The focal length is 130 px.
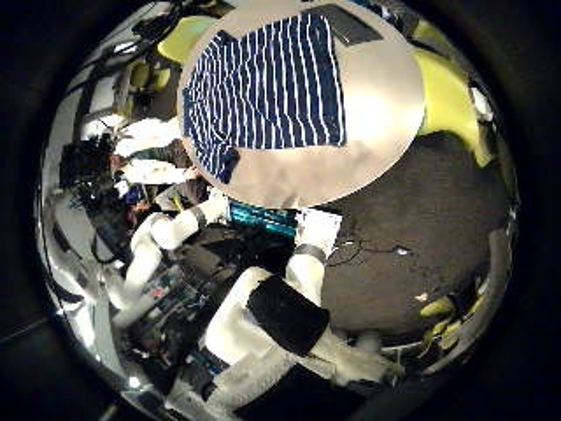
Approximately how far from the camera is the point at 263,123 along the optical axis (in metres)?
0.315

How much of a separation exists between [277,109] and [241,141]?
0.147 m

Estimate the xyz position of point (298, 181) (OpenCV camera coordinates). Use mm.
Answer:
(63, -69, 350)

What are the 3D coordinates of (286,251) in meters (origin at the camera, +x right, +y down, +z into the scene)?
(0.045, 0.183, 0.525)

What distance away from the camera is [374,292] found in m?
1.174

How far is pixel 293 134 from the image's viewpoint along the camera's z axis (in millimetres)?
302

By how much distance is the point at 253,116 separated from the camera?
31.3cm

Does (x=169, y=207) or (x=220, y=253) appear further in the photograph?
(x=169, y=207)

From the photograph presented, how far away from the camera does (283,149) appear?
0.337 metres

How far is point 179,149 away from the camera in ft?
2.760

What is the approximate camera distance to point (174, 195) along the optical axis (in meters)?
1.410

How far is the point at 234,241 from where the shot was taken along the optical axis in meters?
0.595

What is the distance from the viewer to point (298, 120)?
0.921ft

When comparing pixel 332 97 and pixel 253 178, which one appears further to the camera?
pixel 253 178

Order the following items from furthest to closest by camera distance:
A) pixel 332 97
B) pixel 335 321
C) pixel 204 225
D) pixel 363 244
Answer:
pixel 335 321
pixel 363 244
pixel 204 225
pixel 332 97

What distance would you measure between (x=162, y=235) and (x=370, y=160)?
0.635 metres

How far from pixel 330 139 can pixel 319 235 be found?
26.5cm

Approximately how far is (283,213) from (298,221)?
6.8 centimetres

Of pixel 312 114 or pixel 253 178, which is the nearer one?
pixel 312 114

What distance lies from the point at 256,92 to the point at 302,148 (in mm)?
193

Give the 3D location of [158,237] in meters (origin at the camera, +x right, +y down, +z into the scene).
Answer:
(-0.391, 0.102, 0.344)

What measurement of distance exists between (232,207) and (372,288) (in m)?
1.744

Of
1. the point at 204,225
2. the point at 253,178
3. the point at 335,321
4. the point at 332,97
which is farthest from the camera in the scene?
the point at 335,321
